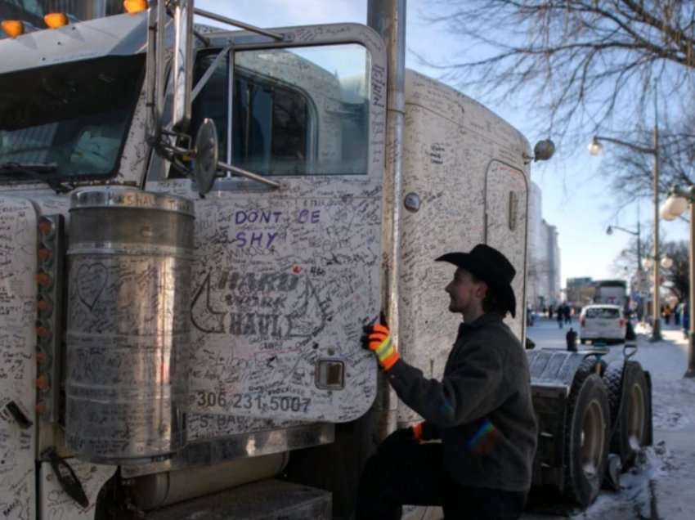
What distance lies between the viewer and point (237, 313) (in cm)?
297

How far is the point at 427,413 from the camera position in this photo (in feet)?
9.25

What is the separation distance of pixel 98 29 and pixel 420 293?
1.88m

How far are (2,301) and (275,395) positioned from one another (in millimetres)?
1038

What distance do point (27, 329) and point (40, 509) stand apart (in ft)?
2.00

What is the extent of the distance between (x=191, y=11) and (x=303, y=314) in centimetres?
117

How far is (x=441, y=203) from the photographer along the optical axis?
11.9 feet

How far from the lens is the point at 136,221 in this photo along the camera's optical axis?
255 centimetres

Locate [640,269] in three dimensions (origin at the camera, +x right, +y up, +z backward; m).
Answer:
(18.80, -0.60, -48.50)

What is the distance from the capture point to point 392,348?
2.90 m

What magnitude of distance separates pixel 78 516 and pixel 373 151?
68.4 inches

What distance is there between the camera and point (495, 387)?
2920 mm

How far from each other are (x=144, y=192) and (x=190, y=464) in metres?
1.11

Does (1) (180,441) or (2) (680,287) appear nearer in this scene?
(1) (180,441)

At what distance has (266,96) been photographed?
10.4ft

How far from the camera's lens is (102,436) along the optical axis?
2.47m

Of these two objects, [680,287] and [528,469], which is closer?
[528,469]

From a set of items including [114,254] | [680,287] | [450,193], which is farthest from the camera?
[680,287]

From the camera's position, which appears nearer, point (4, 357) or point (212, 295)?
point (4, 357)

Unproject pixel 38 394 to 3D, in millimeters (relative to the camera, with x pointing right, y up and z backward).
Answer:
(-1070, -465, -2613)

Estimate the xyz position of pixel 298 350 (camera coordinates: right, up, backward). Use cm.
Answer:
(-19, -35, -292)

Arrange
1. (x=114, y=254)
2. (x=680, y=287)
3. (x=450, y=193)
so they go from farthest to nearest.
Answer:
(x=680, y=287)
(x=450, y=193)
(x=114, y=254)

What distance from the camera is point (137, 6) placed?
3.54m
